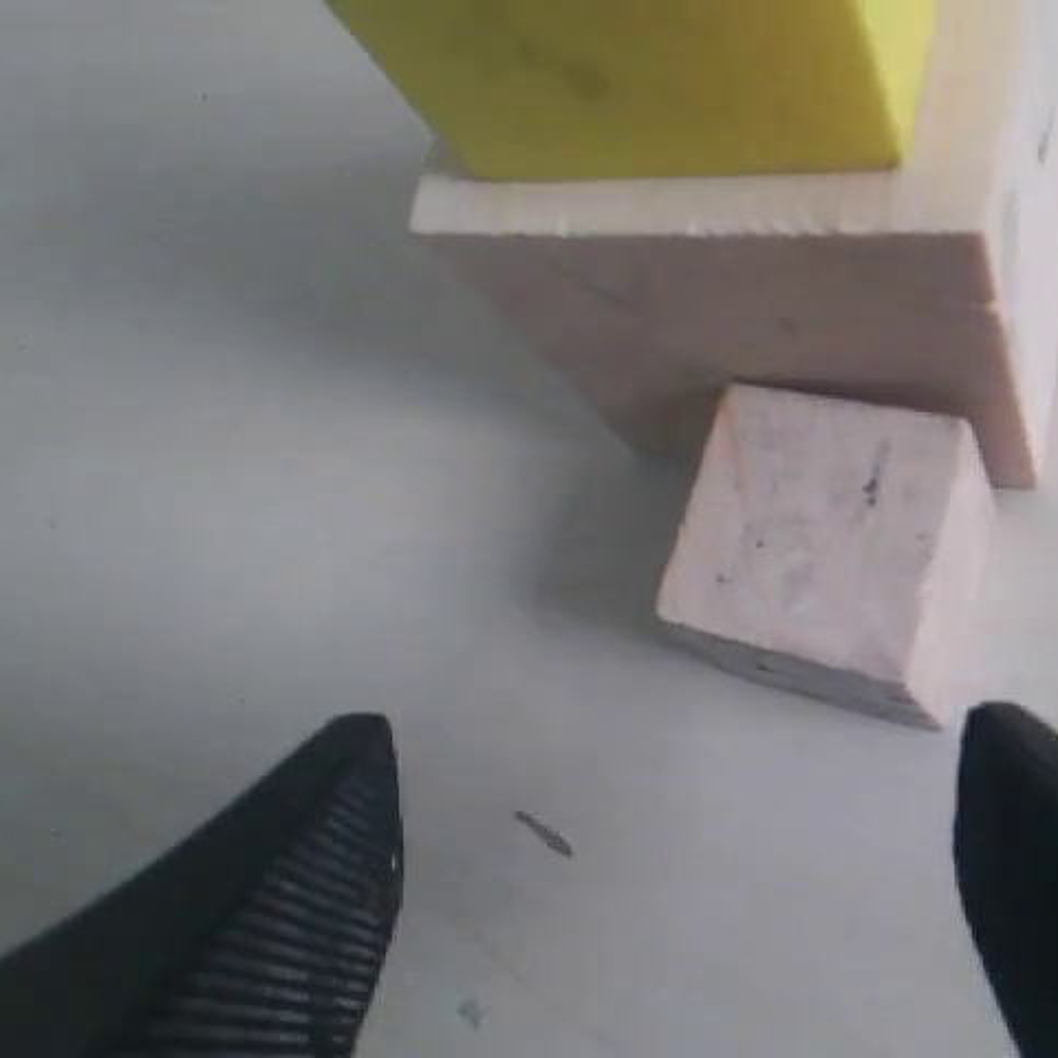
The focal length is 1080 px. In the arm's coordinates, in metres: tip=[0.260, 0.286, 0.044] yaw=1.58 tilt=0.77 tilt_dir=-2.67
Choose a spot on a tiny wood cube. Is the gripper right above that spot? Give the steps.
Tiny wood cube: pixel (823, 574)
Where the gripper would land: (829, 809)
Error right in the picture ≈ 0.010 m
Error up in the picture ≈ 0.031 m
Picture right, in the arm's axes = (cos(yaw), sin(yaw)) = (cos(1.58), sin(1.58)) = (-0.009, 1.000)
Picture up, in the arm's axes = (-sin(yaw), cos(yaw)) = (-1.000, -0.009)
Move = error right * picture right + error up * picture up = 0.010 * (-0.009, 1.000) + 0.031 * (-1.000, -0.009) = (-0.031, 0.010) m
Target = tip + move = (0.260, 0.286) + (-0.031, 0.010) = (0.229, 0.296) m
Length of the move = sqrt((-0.031)^2 + 0.010^2) = 0.033 m
Lined up (within 0.02 m)? 0.033 >= 0.02, so no
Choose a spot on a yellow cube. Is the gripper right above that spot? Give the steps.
Yellow cube: pixel (543, 89)
Where the gripper would land: (829, 809)
Error right in the picture ≈ -0.009 m
Error up in the picture ≈ 0.079 m
Picture right, in the arm's axes = (cos(yaw), sin(yaw)) = (cos(1.58), sin(1.58)) = (-0.009, 1.000)
Picture up, in the arm's axes = (-sin(yaw), cos(yaw)) = (-1.000, -0.009)
Move = error right * picture right + error up * picture up = -0.009 * (-0.009, 1.000) + 0.079 * (-1.000, -0.009) = (-0.079, -0.010) m
Target = tip + move = (0.260, 0.286) + (-0.079, -0.010) = (0.181, 0.276) m
Length of the move = sqrt((-0.079)^2 + (-0.010)^2) = 0.080 m
Lined up (within 0.02 m)? 0.080 >= 0.02, so no
